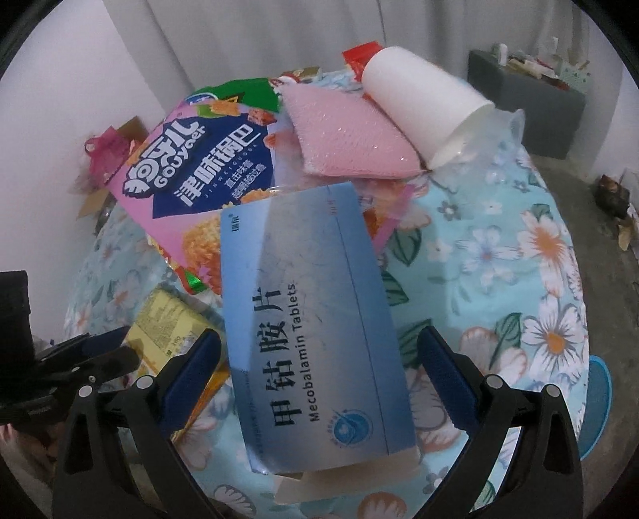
| spatial distance the spot at x=451, y=397 to the stiff blue tablet box seen at x=314, y=331 | 6.0 cm |
| spatial distance the spot at x=273, y=99 to the spot at x=145, y=120 | 107.3 cm |
| spatial distance the spot at x=431, y=178 to the spot at x=303, y=333 | 14.8 cm |
| spatial distance the spot at x=466, y=156 to the spot at x=395, y=325 | 16.0 cm |
| the spot at x=145, y=120 depth from viewpoint | 77.8 cm |
| the spot at x=451, y=397 depth estimate | 7.0 cm |
